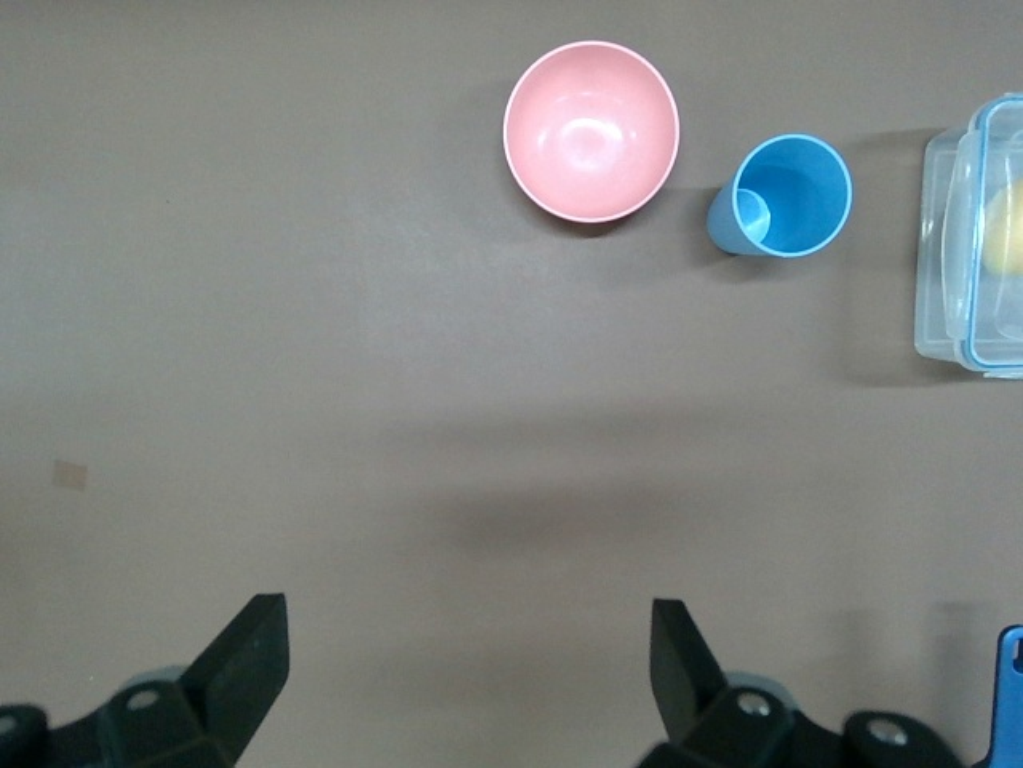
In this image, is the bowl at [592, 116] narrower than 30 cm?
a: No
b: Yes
b: Yes
